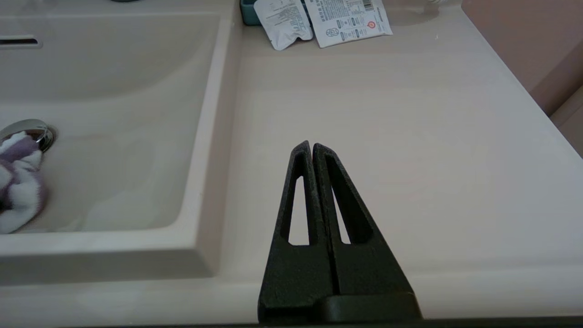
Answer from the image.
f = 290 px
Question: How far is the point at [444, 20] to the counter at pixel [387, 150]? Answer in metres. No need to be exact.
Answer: The direct distance between the point at [444, 20] and the counter at pixel [387, 150] works out to 0.31 m.

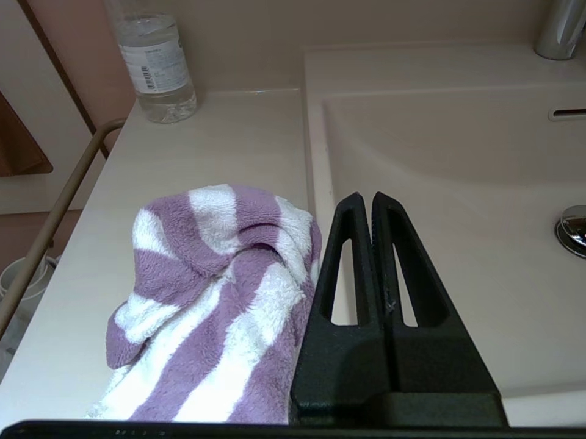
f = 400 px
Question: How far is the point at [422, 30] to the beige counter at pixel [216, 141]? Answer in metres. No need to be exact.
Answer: The direct distance between the point at [422, 30] and the beige counter at pixel [216, 141] works out to 0.29 m.

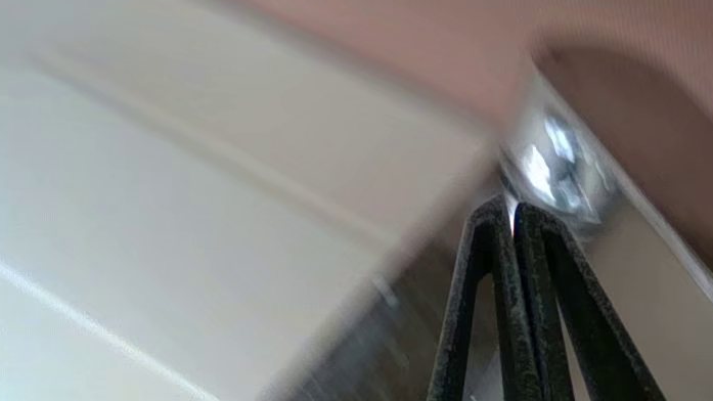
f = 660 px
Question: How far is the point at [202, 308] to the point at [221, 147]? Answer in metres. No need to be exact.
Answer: The direct distance between the point at [202, 308] and the point at [221, 147] works out to 0.10 m.

